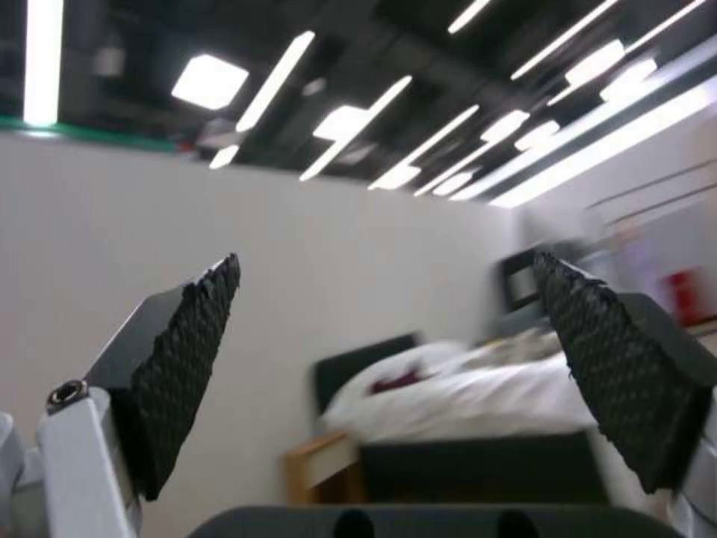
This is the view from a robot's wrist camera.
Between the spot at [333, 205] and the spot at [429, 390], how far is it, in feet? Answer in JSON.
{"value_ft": 6.2}
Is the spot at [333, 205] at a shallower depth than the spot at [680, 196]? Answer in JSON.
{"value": true}
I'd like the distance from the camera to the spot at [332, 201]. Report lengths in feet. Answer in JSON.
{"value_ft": 11.9}
